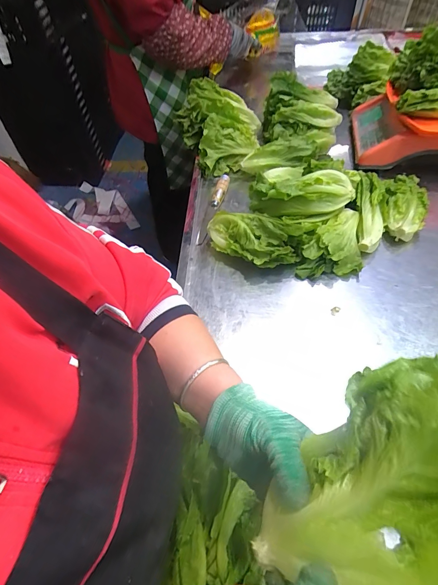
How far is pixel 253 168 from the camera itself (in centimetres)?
77.0

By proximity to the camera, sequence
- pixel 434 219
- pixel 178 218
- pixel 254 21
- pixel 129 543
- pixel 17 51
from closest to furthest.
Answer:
pixel 129 543
pixel 434 219
pixel 254 21
pixel 178 218
pixel 17 51

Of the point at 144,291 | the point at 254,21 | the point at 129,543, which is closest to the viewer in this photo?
the point at 129,543

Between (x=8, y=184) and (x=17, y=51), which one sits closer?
(x=8, y=184)

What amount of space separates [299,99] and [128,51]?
49.4 centimetres

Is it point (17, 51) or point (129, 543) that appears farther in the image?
point (17, 51)

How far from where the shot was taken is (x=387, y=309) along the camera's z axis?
0.571 m

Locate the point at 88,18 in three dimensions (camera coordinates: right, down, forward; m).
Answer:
(-0.684, -1.440, 1.740)

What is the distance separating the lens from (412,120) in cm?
73.8

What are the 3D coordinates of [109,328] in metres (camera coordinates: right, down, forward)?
(-0.082, 0.027, 0.249)

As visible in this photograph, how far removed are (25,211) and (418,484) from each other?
0.308 meters

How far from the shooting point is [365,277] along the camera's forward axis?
0.620m

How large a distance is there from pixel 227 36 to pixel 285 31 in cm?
57.1

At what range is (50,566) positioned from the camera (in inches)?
7.04

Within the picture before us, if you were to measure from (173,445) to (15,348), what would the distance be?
0.163 m

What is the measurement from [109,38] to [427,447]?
114.6 cm

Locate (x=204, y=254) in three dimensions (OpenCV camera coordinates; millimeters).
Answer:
(-29, -75, 654)

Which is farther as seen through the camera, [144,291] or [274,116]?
[274,116]

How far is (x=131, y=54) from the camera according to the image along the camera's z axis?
896mm

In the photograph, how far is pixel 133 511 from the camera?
227 mm

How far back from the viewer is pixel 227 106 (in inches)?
31.44

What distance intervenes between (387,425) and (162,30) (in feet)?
3.084

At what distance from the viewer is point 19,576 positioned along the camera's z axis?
168 mm
